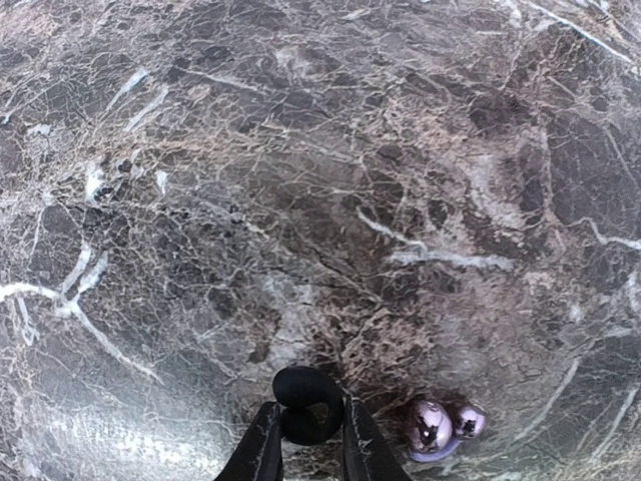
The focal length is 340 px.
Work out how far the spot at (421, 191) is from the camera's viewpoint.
11.3 cm.
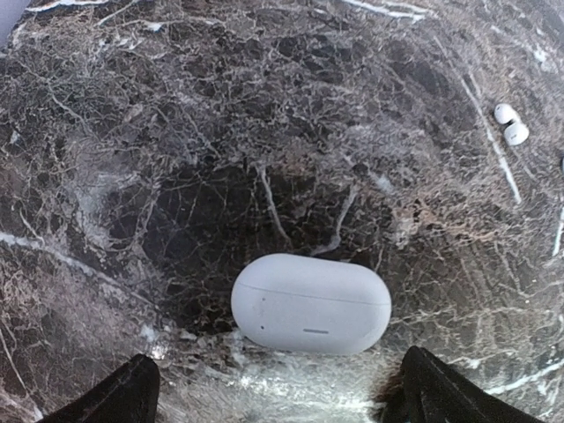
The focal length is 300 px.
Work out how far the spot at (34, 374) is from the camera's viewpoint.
11.9 cm.
